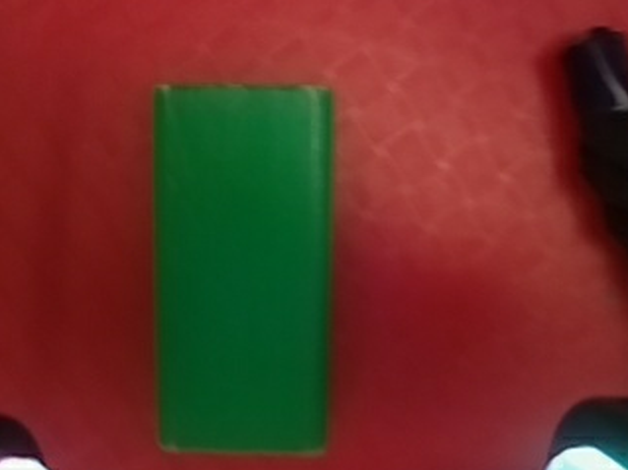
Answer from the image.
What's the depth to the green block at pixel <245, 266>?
13.0 cm.

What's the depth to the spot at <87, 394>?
14.5 cm.

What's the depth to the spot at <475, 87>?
14.4 cm.

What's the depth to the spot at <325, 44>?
14.2 cm.

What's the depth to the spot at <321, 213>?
13.0 cm.

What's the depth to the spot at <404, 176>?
14.5 cm.

